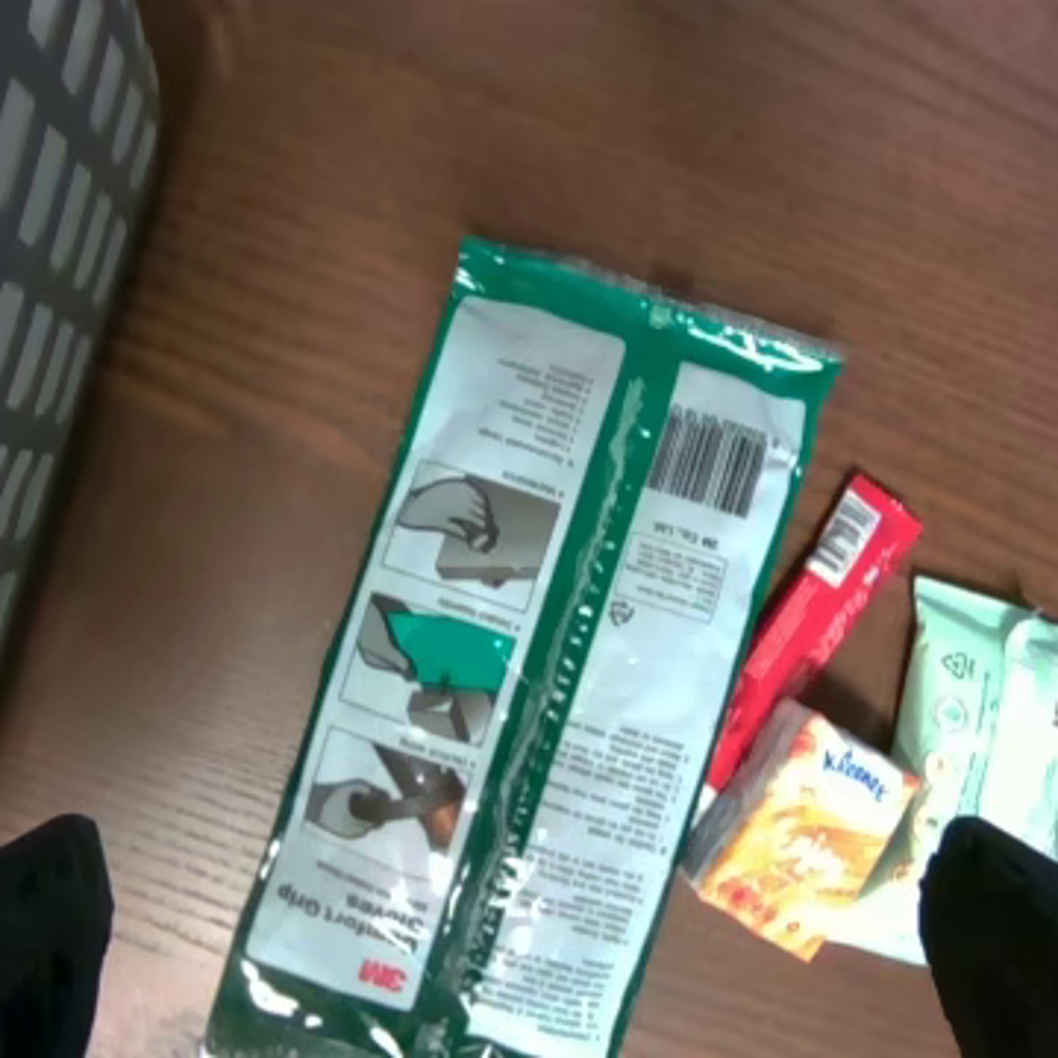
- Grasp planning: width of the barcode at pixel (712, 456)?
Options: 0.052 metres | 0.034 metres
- 0.034 metres
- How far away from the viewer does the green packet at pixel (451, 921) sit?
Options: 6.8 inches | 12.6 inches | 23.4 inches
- 12.6 inches
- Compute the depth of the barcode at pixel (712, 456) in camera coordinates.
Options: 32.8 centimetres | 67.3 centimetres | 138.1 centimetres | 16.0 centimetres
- 32.8 centimetres
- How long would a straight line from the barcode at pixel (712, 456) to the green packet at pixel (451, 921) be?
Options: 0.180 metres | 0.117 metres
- 0.180 metres
